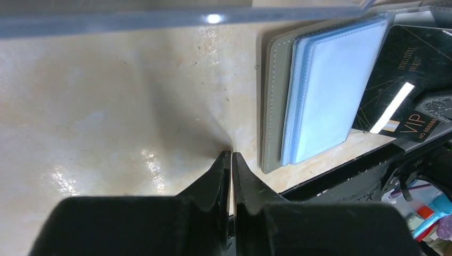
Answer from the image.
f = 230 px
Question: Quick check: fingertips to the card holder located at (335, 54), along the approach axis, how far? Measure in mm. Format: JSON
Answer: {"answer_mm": 32}

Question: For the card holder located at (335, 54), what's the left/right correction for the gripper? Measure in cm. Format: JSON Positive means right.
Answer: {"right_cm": 5.8}

